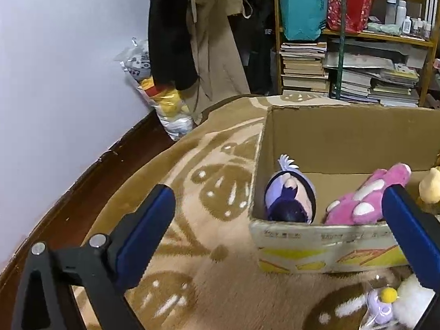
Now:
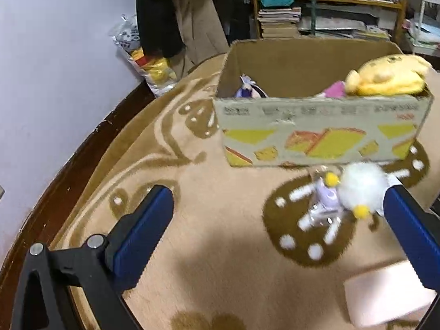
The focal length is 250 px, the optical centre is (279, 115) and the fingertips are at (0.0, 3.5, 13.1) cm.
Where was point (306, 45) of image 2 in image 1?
[358, 115]
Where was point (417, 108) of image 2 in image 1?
out of view
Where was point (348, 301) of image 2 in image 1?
out of view
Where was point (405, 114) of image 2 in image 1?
out of view
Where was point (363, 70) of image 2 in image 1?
out of view
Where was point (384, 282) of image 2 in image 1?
out of view
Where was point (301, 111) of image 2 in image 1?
[371, 235]
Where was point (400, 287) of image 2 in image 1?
out of view
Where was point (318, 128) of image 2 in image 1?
[384, 245]
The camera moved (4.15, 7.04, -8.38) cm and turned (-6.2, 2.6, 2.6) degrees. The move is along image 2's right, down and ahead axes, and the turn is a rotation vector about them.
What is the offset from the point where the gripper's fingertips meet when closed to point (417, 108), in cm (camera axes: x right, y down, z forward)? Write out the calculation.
In image 1: out of view, so can't triangulate
Estimated depth ≈ 25.3 cm
Right of the camera ≈ 15.7 cm
Down from the camera ≈ -0.8 cm
Offset = (right, down, depth) - fingertips = (15.7, -0.8, 25.3) - (0.0, 3.5, 13.1) = (15.7, -4.3, 12.2) cm
Is that point where the fingertips would close? no
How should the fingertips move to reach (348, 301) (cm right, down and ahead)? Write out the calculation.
In image 1: out of view, so can't triangulate
Estimated depth ≈ 16.7 cm
Right of the camera ≈ 6.1 cm
Down from the camera ≈ 16.2 cm
Offset = (right, down, depth) - fingertips = (6.1, 16.2, 16.7) - (0.0, 3.5, 13.1) = (6.1, 12.7, 3.6) cm
Is that point where the fingertips would close? no
